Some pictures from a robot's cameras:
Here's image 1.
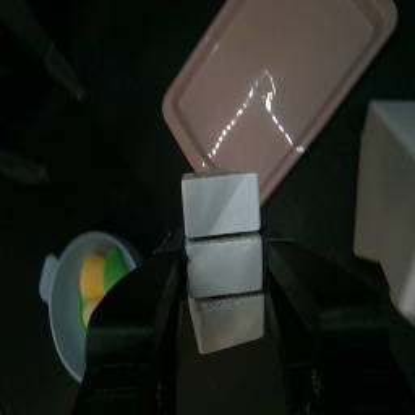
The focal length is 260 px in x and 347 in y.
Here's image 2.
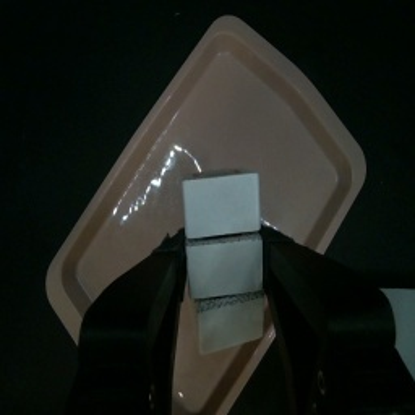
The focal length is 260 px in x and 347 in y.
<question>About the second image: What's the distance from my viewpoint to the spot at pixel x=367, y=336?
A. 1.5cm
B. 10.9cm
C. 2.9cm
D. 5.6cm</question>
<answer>D. 5.6cm</answer>
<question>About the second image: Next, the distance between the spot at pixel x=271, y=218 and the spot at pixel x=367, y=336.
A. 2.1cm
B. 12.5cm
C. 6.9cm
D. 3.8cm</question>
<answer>B. 12.5cm</answer>
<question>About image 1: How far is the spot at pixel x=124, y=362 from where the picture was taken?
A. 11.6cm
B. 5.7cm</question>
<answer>B. 5.7cm</answer>
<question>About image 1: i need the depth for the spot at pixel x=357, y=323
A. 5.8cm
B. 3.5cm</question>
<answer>A. 5.8cm</answer>
